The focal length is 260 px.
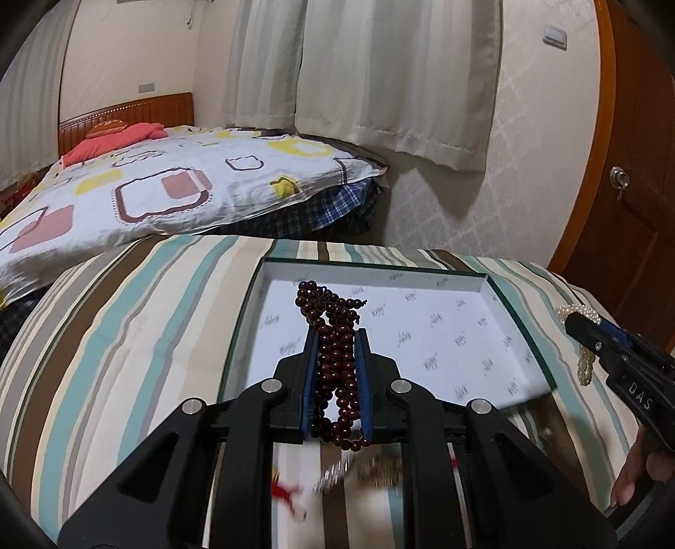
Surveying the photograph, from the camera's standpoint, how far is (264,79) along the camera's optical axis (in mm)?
978

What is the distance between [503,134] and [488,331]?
698 mm

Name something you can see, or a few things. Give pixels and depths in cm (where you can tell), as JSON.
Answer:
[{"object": "striped cover", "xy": [127, 338], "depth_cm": 21.2}, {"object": "green tray", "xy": [473, 281], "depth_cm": 35.2}, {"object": "dark red bead strand", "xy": [335, 367]}]

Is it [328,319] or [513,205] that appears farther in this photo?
[513,205]

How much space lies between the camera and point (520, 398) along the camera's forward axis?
8.30 inches

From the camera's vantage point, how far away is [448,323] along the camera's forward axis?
11.95 inches

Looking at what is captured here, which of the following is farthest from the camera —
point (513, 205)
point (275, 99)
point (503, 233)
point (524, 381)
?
point (275, 99)

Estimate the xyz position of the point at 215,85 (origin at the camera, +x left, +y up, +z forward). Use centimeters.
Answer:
(101.1, 154.3, 155.3)

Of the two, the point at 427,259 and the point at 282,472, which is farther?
the point at 427,259

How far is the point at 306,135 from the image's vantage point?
1.073 m

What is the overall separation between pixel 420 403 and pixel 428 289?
1.007ft

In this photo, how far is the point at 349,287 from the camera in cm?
33.9

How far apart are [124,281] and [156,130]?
1.847 meters

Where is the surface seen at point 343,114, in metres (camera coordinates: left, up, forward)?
(-0.020, 0.605, 0.864)

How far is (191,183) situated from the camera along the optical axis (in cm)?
56.2

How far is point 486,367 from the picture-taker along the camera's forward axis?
248 mm

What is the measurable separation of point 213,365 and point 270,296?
0.377ft

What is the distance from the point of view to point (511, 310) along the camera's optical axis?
0.940 ft
